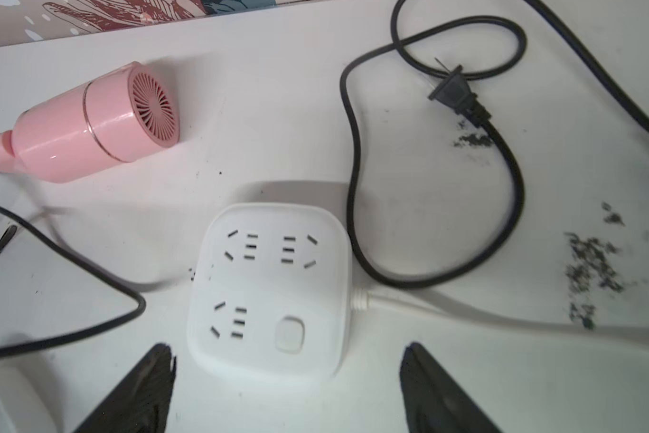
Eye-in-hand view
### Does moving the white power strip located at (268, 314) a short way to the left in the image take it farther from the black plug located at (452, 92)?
Yes.

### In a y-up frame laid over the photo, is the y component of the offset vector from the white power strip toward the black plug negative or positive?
Positive.

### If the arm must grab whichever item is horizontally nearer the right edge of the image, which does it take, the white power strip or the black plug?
The black plug.

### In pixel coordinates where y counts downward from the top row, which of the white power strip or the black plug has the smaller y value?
The black plug.

